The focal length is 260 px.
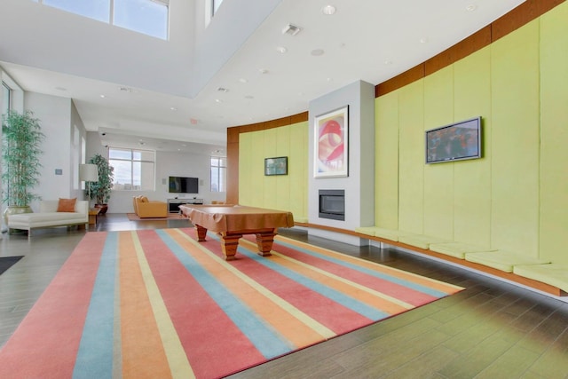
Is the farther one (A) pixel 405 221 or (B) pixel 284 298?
(A) pixel 405 221

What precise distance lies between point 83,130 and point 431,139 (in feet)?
38.4

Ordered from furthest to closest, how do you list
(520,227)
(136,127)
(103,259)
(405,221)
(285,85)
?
(136,127) → (285,85) → (405,221) → (103,259) → (520,227)

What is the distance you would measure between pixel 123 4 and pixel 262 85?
3838 mm

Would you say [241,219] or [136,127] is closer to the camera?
[241,219]

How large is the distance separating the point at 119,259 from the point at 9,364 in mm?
2568

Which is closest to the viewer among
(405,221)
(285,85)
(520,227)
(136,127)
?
(520,227)

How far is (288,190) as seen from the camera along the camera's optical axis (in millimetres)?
7871

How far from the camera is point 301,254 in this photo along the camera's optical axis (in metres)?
4.51

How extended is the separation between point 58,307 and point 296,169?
606cm

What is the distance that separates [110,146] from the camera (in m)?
12.9

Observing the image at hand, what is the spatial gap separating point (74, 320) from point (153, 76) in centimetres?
580

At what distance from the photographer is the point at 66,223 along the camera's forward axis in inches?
249

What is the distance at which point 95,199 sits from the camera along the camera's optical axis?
11703 mm

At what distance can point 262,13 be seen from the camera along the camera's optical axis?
3611mm

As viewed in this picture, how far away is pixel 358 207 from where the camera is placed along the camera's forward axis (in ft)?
17.2

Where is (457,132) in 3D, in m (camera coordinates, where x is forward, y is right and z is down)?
(3.78, 2.52, -0.82)

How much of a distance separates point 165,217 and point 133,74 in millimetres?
6303

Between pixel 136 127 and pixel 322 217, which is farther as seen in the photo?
pixel 136 127

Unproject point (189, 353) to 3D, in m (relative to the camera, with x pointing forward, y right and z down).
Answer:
(1.66, -0.60, 1.04)

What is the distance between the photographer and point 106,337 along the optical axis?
1.82 m

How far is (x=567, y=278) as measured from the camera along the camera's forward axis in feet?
7.30

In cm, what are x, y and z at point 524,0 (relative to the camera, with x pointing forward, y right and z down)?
(303, 281, -220)
